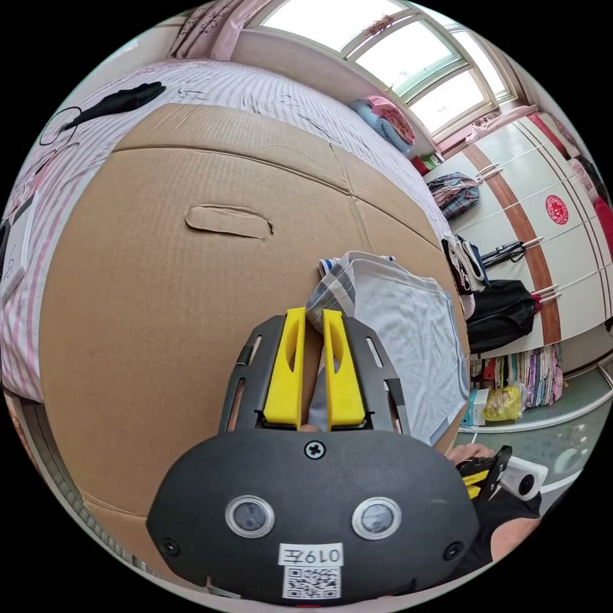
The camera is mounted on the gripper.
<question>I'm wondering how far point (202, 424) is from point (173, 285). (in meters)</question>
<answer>about 0.162 m</answer>
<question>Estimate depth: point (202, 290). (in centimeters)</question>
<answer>about 19.1 cm</answer>
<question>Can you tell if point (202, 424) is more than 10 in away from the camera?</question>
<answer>no</answer>
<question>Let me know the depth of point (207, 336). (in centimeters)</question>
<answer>about 18.3 cm</answer>
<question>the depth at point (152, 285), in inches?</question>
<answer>about 6.3 in</answer>
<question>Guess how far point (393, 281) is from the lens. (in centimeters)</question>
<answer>about 40.0 cm</answer>
